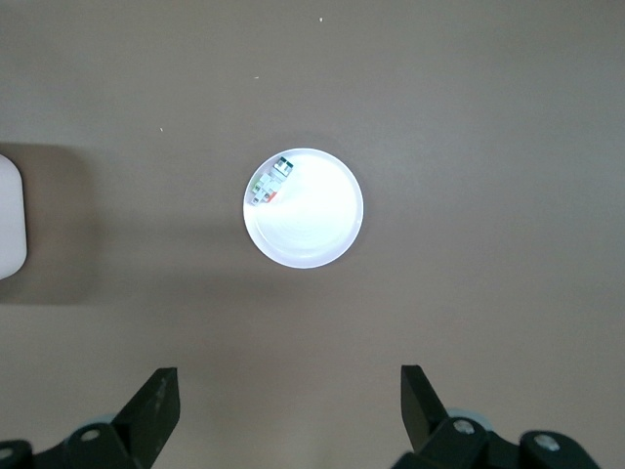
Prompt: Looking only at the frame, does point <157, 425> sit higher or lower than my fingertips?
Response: lower

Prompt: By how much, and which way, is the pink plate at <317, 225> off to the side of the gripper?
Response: 0.8 inches to the right

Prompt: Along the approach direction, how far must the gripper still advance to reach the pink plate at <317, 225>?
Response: about 17.3 inches

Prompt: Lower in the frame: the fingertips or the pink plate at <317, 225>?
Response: the fingertips

